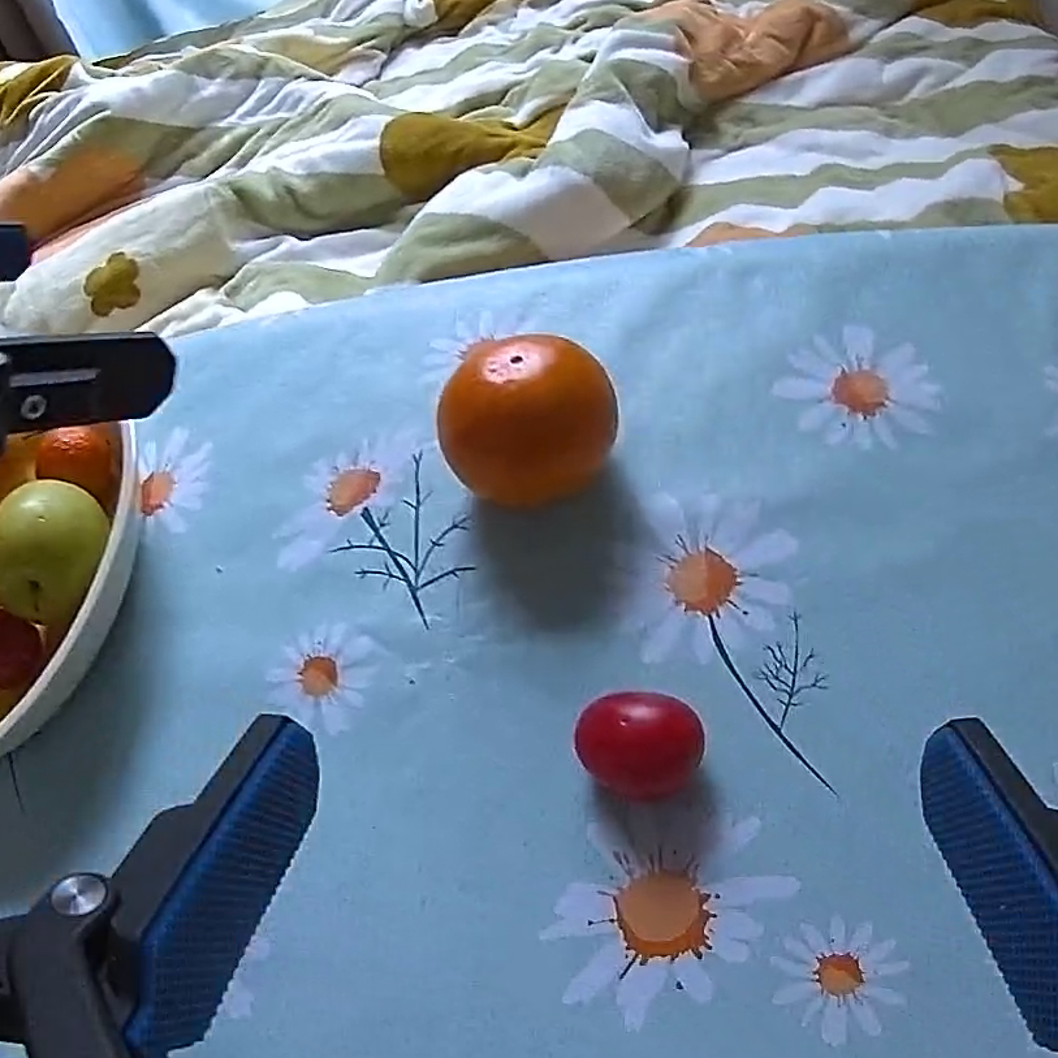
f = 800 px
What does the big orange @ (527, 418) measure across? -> ~57 millimetres
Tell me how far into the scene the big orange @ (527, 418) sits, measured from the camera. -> ~240 millimetres
